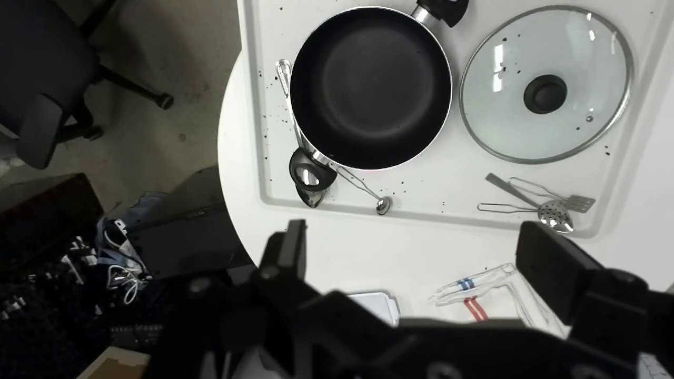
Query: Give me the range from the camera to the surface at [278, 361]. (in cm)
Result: roughly 11.3 cm
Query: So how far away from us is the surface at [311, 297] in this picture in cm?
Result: roughly 10.2 cm
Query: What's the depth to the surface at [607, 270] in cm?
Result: roughly 11.9 cm
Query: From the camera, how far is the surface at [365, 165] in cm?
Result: roughly 65.4 cm
